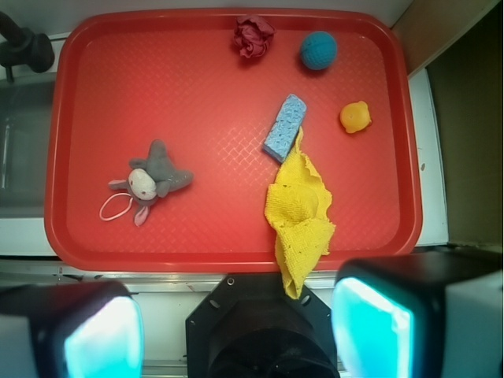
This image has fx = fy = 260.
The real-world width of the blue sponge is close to 26 mm.
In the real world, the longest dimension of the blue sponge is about 68 mm.
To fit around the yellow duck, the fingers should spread 32 mm.
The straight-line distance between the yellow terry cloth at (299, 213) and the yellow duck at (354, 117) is 128 mm.
